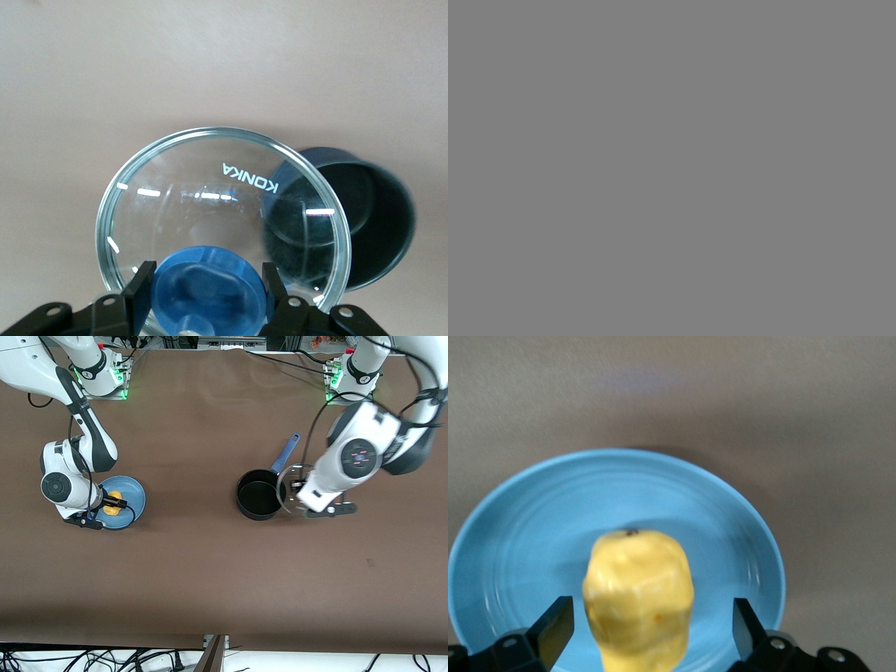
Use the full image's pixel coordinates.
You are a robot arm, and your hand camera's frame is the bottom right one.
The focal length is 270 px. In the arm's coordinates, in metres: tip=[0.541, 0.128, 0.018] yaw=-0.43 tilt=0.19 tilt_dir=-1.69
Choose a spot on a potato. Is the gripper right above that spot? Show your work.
Potato: at (638, 599)
Where the gripper would land: (655, 603)
Offset right in the image ≈ -0.008 m
Offset up in the image ≈ 0.024 m
Image right, in the arm's axes = (cos(yaw), sin(yaw)) = (cos(-0.43), sin(-0.43)) = (0.909, -0.417)
Image up, in the arm's axes = (-sin(yaw), cos(yaw)) = (0.417, 0.909)
Move = offset right · image right + offset up · image up = -0.008 · (0.909, -0.417) + 0.024 · (0.417, 0.909) = (0.003, 0.025) m
Target = tip + move = (0.541, 0.128) + (0.003, 0.025) = (0.544, 0.153) m
Length of the move = √(0.003² + 0.025²) = 0.025 m
Lined up (within 0.02 m)? 0.025 ≥ 0.02, so no
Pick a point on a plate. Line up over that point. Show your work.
Plate: at (532, 526)
Where the gripper would land: (655, 603)
Offset right in the image ≈ -0.073 m
Offset up in the image ≈ 0.046 m
Image right, in the arm's axes = (cos(yaw), sin(yaw)) = (cos(-0.43), sin(-0.43)) = (0.909, -0.417)
Image up, in the arm's axes = (-sin(yaw), cos(yaw)) = (0.417, 0.909)
Move = offset right · image right + offset up · image up = -0.073 · (0.909, -0.417) + 0.046 · (0.417, 0.909) = (-0.047, 0.072) m
Target = tip + move = (0.541, 0.128) + (-0.047, 0.072) = (0.494, 0.200) m
Length of the move = √((-0.047)² + 0.072²) = 0.086 m
Lined up already (within 0.02 m)? 0.086 ≥ 0.02, so no
